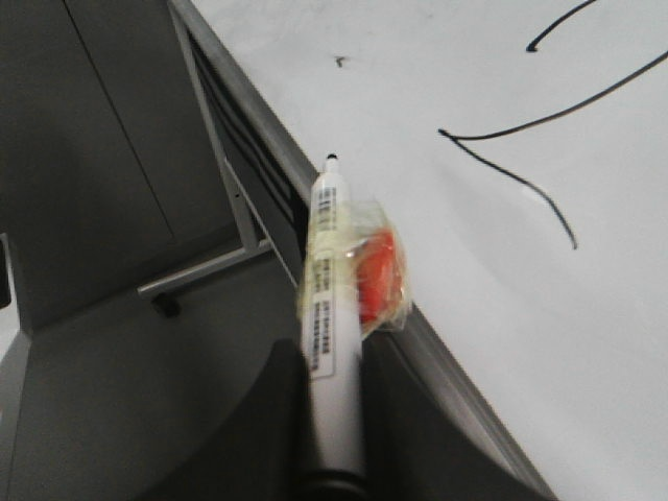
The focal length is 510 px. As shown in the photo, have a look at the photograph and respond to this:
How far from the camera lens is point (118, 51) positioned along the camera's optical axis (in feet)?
2.911

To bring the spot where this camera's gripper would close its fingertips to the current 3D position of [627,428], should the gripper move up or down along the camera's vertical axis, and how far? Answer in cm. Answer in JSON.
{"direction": "down", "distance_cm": 3.9}

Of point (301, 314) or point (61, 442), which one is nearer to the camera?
point (301, 314)

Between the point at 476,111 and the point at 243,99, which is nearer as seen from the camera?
the point at 476,111

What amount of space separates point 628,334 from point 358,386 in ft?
0.466

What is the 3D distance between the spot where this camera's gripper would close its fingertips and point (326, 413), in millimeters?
23

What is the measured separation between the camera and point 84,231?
46.84 inches

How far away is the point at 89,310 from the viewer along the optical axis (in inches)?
55.10

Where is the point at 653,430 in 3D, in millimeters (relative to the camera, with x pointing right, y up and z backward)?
(114, -69, -187)

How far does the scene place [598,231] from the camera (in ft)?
0.693

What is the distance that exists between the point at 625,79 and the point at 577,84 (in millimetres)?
20

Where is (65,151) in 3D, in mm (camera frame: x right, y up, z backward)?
(-535, 172, -1011)

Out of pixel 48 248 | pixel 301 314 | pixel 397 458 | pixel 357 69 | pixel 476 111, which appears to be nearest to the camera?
pixel 397 458

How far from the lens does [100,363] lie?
1.339 metres

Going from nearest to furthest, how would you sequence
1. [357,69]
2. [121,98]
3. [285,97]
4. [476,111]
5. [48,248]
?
[476,111], [357,69], [285,97], [121,98], [48,248]

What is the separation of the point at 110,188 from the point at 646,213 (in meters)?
1.112

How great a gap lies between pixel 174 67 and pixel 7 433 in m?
0.695

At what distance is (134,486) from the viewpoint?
1141mm

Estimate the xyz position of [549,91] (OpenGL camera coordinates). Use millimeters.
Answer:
(97, 68, -236)

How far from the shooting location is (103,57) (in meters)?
0.888

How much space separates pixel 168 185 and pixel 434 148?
3.255ft

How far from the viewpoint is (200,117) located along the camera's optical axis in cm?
104.6

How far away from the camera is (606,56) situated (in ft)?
0.723

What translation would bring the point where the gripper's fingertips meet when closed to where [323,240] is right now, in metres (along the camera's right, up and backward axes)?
(-0.005, 0.032, -0.024)

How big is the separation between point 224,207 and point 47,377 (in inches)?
25.21

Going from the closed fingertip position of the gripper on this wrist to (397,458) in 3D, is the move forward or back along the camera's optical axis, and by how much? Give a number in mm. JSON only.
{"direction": "back", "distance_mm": 45}

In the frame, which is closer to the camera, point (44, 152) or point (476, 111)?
point (476, 111)
